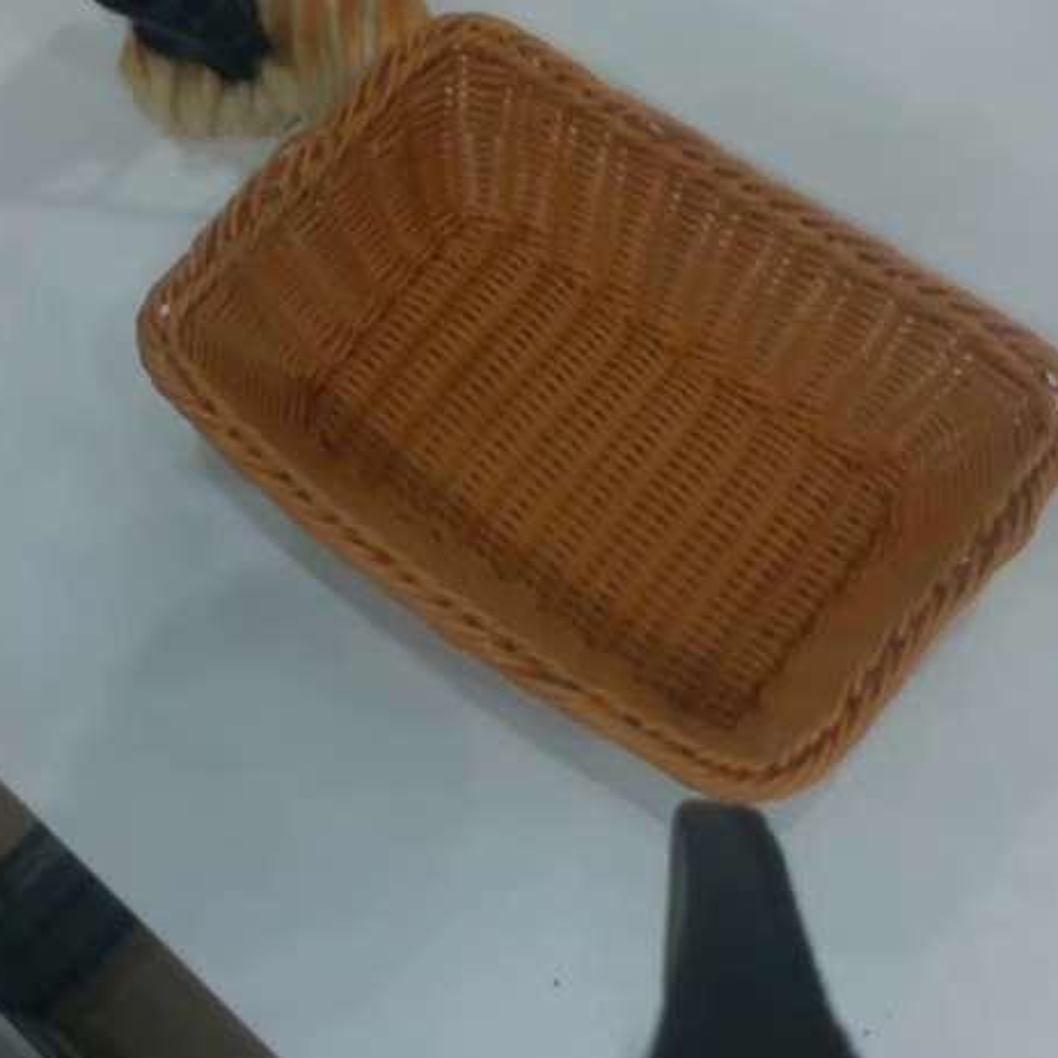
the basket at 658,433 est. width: 289 millimeters.
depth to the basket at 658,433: 560 millimeters.
